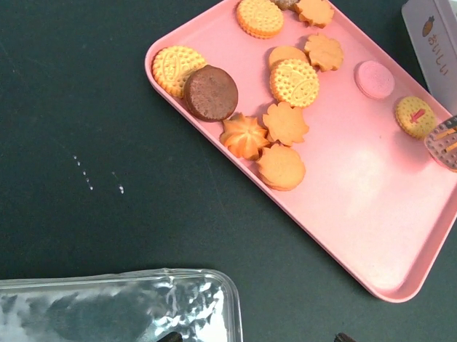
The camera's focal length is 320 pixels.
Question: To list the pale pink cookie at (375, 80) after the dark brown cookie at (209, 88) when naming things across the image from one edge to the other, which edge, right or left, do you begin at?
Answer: left

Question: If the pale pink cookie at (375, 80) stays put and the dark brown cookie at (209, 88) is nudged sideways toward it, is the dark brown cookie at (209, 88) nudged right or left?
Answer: right

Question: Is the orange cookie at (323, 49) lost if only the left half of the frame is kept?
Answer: yes

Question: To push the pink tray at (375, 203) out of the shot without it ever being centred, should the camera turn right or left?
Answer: left

